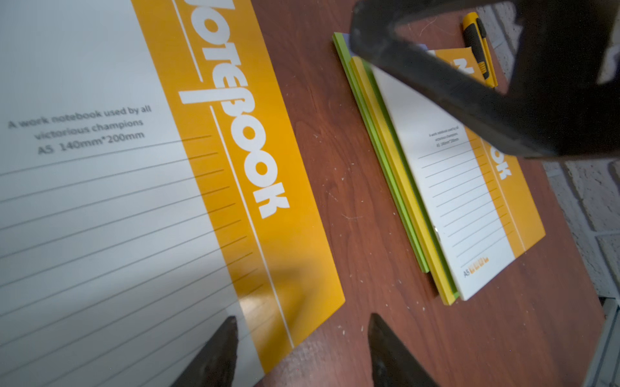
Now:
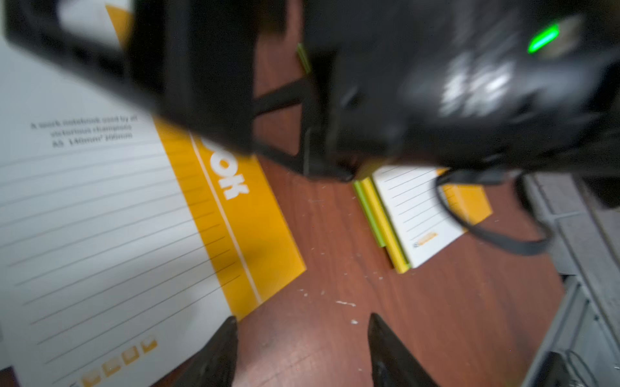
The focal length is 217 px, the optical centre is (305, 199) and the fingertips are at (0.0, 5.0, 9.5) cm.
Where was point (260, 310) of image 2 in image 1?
[294, 354]
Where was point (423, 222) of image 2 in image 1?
[474, 245]
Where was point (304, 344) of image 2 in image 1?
out of view
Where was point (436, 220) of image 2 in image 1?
[488, 243]
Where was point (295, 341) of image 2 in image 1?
out of view
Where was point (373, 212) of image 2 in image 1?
[416, 229]
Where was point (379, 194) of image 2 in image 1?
[424, 209]
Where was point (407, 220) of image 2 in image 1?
[457, 243]
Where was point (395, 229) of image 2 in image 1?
[442, 252]
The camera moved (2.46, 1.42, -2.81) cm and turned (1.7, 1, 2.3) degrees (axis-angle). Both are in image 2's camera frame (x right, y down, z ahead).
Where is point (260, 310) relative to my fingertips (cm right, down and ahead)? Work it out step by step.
Same point in image 1: (294, 354)
Lens distortion: small
Corrected for the turn = (294, 354) rotated by (-1.7, -1, -2.3) degrees = (296, 364)
Shift in y = 364 - 310 = 54 px
Pixels from centre = 364 - 199 = 165 px
Depth = (focal length × move down - pixels from centre × move ahead) / shift = (217 × 1.42 - 165 × (-2.81)) / 54 = (308.14 - (-463.65)) / 54 = 771.79 / 54 = 14.3 cm
Right of the camera ≈ -3.0 cm
Down from the camera ≈ 6.8 cm
From the fingertips = (right, down, depth) - fingertips = (-3.0, 6.8, 14.3) - (0.0, 5.0, 9.5) = (-3.0, 1.8, 4.8) cm
Would the fingertips close on that exact spot? no
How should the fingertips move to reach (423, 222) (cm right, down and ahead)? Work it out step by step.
Same point in image 1: (474, 245)
Lens distortion: small
Corrected for the turn = (474, 245) rotated by (-1.7, -1, -2.3) degrees = (471, 244)
Shift in x = 471 - 423 = 48 px
Pixels from centre = 471 - 305 = 166 px
Depth = (focal length × move right - pixels from centre × move ahead) / shift = (217 × 2.46 - 166 × (-2.81)) / 48 = (533.82 - (-466.46)) / 48 = 1000.28 / 48 = 20.8 cm
Right of the camera = (x - centre x) × depth / focal length = (423 - 305) × 20.8 / 217 = 11.3 cm
Down from the camera = (y - centre y) × depth / focal length = (222 - 199) × 20.8 / 217 = 2.2 cm
From the fingertips = (right, down, depth) - fingertips = (11.3, 2.2, 20.8) - (0.0, 5.0, 9.5) = (11.3, -2.8, 11.3) cm
Would the fingertips close on that exact spot? no
